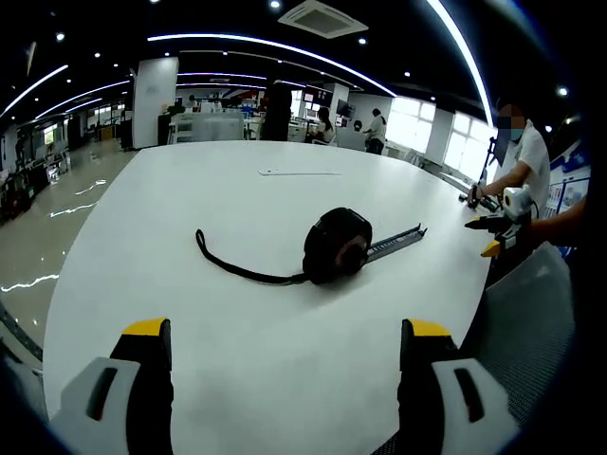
Along the viewing direction, how far away is point x=259, y=371?
5.5 inches
What is the direct line distance between point x=259, y=371 and point x=259, y=279?
4.2 inches
Of point x=393, y=160 and point x=324, y=163, which has the smaller depth?
point x=324, y=163
Camera distance of point x=321, y=213?
15.7 inches
What's the distance between point x=419, y=228 and point x=321, y=213?
9.2 inches
Tell which is farther away: point x=419, y=228 or point x=259, y=279.
point x=419, y=228
